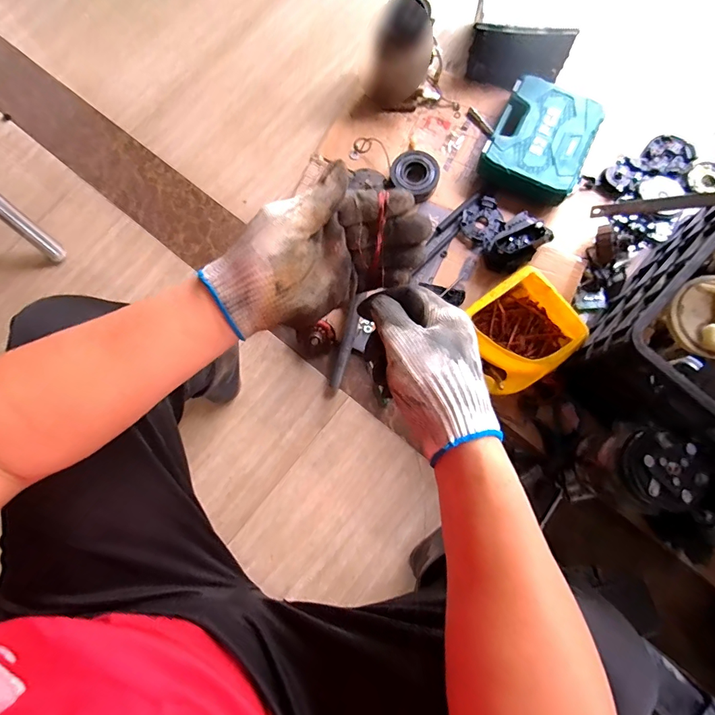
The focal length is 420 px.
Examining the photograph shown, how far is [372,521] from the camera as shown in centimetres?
79.9

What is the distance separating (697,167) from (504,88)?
0.459 m

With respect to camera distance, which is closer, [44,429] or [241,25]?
[44,429]

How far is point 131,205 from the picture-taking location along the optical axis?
95.7cm

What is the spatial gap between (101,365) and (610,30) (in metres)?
1.327

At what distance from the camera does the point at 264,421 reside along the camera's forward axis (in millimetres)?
831

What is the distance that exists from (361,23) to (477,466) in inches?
47.38

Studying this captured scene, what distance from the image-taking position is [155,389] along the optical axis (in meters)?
0.327

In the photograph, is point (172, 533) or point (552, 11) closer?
point (172, 533)

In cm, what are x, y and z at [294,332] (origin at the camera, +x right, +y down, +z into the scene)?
(-12.8, -5.1, 84.4)

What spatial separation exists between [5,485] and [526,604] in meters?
0.362

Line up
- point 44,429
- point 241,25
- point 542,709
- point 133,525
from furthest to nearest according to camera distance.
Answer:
point 241,25
point 133,525
point 44,429
point 542,709

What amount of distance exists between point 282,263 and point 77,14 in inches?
55.32

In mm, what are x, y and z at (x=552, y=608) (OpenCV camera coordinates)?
(115, 149, 246)

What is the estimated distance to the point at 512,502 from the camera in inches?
10.38

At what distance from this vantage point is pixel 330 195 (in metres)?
0.296

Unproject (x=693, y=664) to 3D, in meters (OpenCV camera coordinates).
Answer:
(0.626, 0.574, 0.776)

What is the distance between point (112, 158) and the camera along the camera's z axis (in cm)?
99.6

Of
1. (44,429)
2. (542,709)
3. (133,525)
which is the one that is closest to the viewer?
(542,709)

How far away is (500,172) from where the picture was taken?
894 millimetres

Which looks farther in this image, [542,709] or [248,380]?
[248,380]

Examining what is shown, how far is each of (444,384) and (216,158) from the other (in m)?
0.950

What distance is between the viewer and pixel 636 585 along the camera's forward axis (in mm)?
671
